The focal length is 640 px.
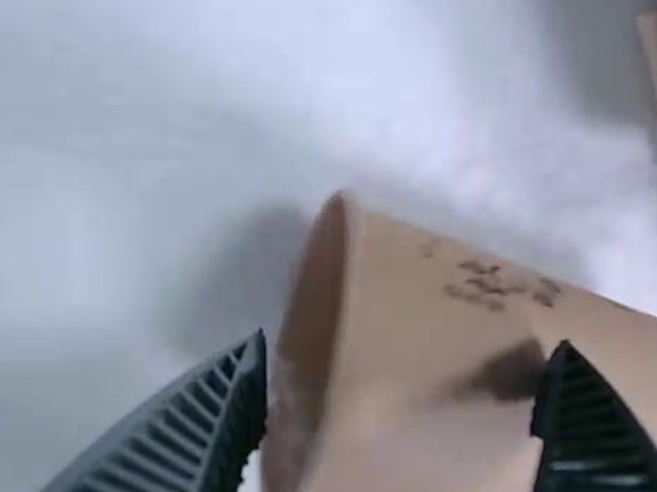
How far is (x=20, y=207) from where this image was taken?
6.53 inches

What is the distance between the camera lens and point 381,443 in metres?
0.119

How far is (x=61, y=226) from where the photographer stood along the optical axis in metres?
0.167

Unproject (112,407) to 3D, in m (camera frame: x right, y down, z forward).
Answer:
(-0.063, 0.048, 0.187)

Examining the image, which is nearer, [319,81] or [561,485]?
[561,485]

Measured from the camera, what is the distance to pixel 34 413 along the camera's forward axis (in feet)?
0.618

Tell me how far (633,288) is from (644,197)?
25mm

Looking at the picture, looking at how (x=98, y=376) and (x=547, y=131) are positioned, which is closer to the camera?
(x=547, y=131)

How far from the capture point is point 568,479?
90 millimetres

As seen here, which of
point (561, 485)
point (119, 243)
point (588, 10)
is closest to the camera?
point (561, 485)

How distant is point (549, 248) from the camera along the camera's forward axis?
0.169 metres

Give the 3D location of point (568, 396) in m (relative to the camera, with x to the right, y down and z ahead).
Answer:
(0.039, 0.025, 0.107)

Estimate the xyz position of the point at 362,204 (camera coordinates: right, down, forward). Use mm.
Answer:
(9, -11, 165)

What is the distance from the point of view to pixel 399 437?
12.0 cm

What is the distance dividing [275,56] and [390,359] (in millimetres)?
78

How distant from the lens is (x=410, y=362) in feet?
0.393

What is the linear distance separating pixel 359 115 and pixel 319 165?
1.6cm

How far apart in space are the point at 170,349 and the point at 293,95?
7.9cm

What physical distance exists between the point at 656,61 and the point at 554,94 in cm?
2.3

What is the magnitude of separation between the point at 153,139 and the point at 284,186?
3.5cm

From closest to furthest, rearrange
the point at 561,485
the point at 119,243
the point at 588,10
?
the point at 561,485 < the point at 588,10 < the point at 119,243

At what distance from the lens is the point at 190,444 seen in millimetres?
98

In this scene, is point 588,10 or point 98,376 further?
point 98,376
